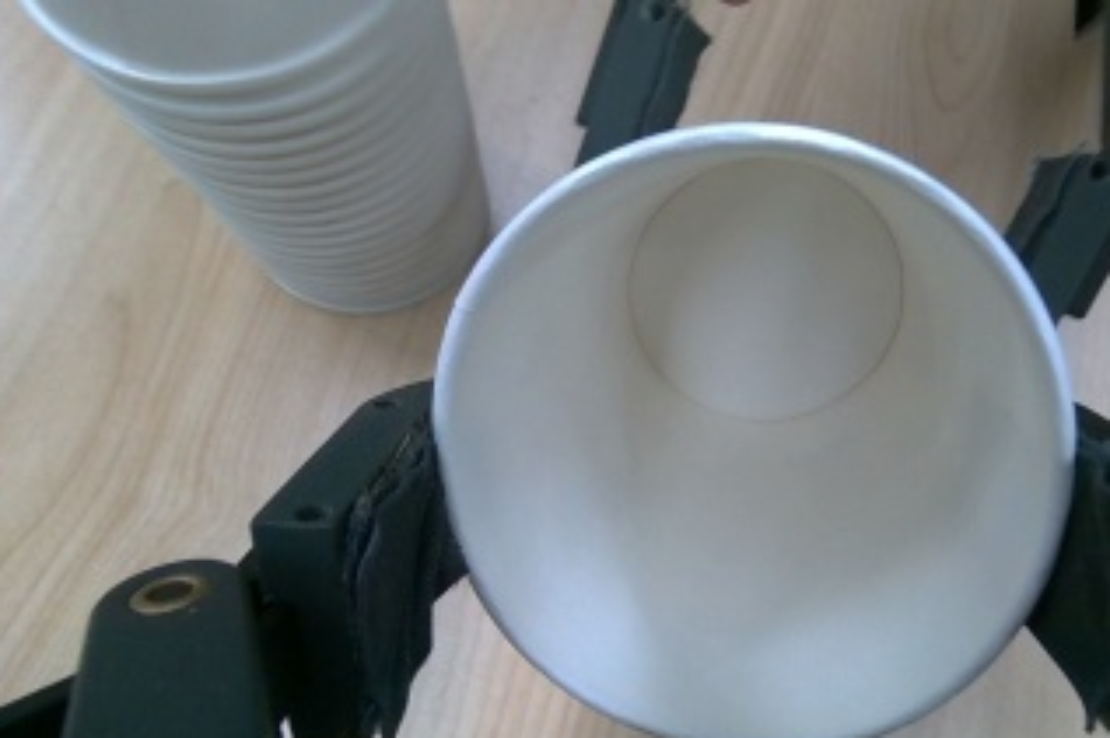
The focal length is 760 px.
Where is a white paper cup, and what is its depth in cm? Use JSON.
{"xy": [758, 421], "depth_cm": 15.8}
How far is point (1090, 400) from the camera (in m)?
0.233
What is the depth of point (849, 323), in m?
0.147
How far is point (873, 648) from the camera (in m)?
0.092
